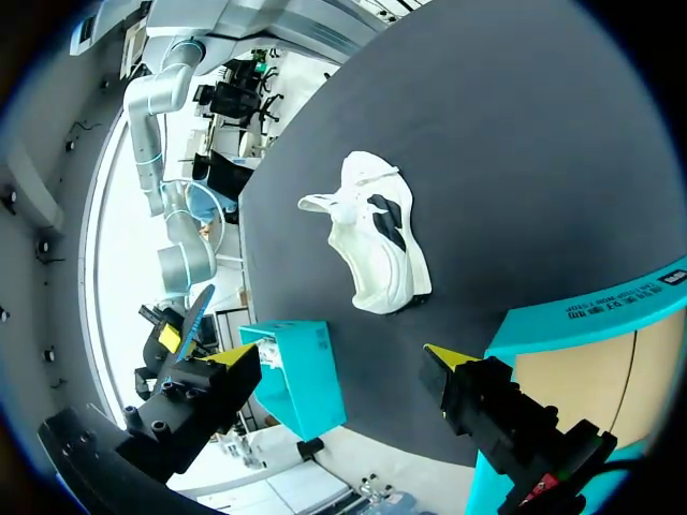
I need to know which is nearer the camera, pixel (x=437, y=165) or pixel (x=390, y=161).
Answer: pixel (x=437, y=165)
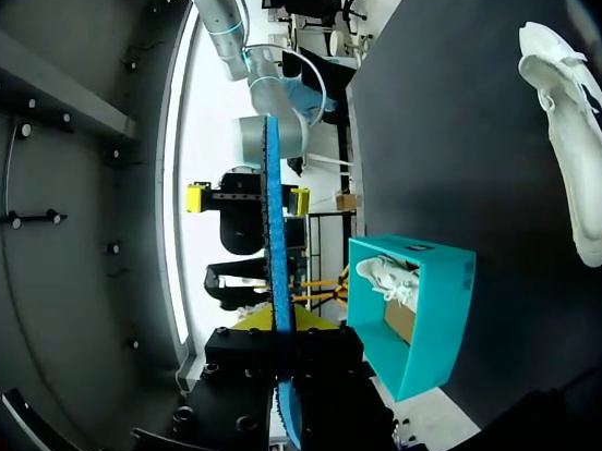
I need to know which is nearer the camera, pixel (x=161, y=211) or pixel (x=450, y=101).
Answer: pixel (x=450, y=101)
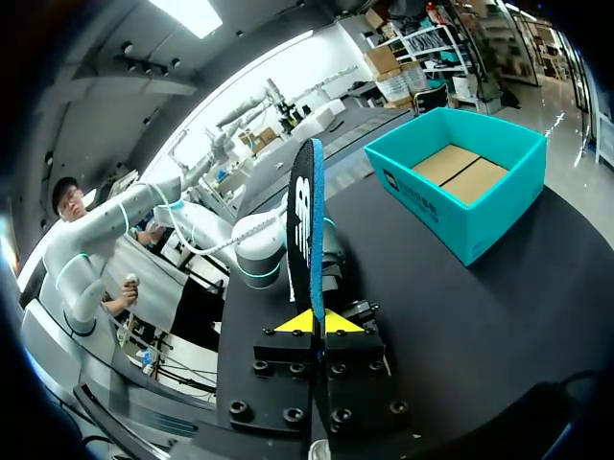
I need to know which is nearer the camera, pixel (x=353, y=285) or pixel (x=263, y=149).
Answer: pixel (x=353, y=285)
